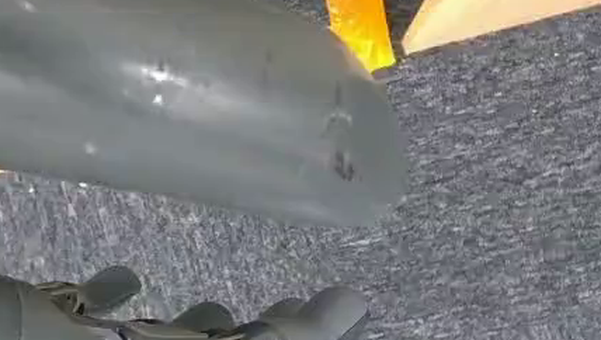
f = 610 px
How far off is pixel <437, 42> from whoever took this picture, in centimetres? 67.0 cm from the camera.
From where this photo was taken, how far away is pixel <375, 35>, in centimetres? Close to 69.0 cm.
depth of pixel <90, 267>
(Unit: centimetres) I'd say 73.6 cm.
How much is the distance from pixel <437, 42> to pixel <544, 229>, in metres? roughly 0.231 m
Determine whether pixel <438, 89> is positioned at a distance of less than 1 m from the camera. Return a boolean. true
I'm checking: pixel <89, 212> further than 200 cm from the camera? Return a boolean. false
